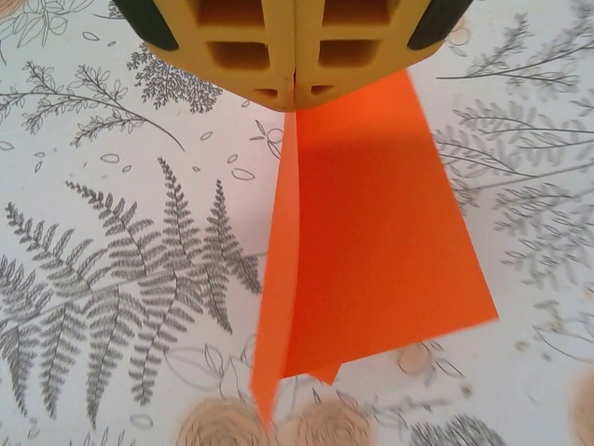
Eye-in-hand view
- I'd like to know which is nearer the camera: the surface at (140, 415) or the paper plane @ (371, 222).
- the paper plane @ (371, 222)
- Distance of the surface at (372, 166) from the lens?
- about 0.121 m
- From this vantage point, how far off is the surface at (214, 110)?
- about 0.157 m
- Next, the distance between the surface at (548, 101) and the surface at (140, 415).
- about 0.204 m
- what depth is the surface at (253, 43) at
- about 0.074 m
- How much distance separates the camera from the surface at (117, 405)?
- about 0.146 m
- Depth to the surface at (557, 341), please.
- about 0.133 m
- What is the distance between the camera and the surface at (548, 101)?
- about 0.144 m
